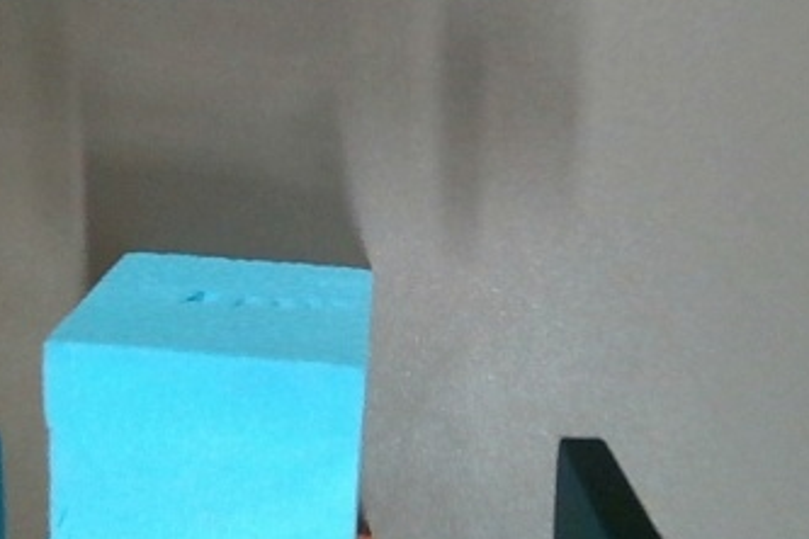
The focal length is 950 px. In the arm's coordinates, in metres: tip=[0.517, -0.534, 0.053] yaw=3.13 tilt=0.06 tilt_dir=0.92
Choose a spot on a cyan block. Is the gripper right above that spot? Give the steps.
Cyan block: pixel (205, 375)
Spot straight below the gripper: (281, 485)
Offset right in the image ≈ -0.011 m
Offset up in the image ≈ 0.023 m
Image right, in the arm's axes = (cos(yaw), sin(yaw)) = (cos(3.13), sin(3.13)) = (-1.000, 0.012)
Image up, in the arm's axes = (-sin(yaw), cos(yaw)) = (-0.012, -1.000)
Move = offset right × image right + offset up × image up = -0.011 × (-1.000, 0.012) + 0.023 × (-0.012, -1.000) = (0.011, -0.023) m
New position = tip + move = (0.517, -0.534) + (0.011, -0.023) = (0.528, -0.557) m
Length of the move = √(0.011² + (-0.023)²) = 0.025 m
Lined up (within 0.02 m)? 0.025 ≥ 0.02, so no
